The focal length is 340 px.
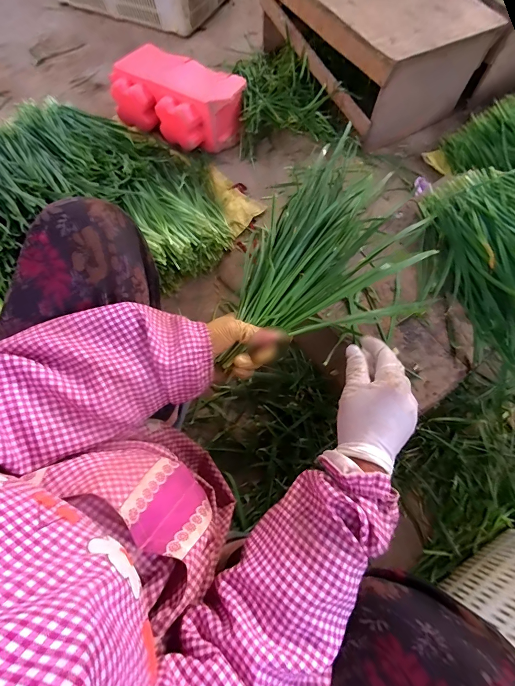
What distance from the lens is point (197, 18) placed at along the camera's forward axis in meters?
1.166

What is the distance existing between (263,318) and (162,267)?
410 mm

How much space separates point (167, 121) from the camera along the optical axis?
0.899m

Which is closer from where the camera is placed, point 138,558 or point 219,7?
point 138,558

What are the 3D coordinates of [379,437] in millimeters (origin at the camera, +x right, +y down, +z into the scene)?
(104, 79, 295)

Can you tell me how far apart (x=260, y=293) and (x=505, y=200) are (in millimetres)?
503

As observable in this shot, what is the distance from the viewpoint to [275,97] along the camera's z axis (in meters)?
0.927

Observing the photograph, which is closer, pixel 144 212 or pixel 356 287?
pixel 356 287

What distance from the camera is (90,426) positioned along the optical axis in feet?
1.106

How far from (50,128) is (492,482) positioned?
4.032 feet

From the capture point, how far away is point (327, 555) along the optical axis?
274 millimetres

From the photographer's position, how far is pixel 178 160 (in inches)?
37.11

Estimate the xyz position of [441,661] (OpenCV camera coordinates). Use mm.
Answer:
(140, 241, 273)

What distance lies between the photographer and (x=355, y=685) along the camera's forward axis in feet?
0.920

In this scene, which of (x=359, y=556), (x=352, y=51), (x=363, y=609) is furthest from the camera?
(x=352, y=51)

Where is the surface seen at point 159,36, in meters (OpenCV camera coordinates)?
(-0.358, -1.126, 1.201)

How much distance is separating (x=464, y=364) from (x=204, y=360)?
1.390 ft

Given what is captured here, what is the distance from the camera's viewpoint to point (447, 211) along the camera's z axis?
0.585m

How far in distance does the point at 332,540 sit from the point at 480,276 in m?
0.499

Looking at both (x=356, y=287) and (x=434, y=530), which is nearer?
(x=356, y=287)

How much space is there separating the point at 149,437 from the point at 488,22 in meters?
1.183

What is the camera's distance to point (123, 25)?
1202 millimetres

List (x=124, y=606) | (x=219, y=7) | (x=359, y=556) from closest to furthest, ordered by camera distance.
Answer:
(x=124, y=606) < (x=359, y=556) < (x=219, y=7)
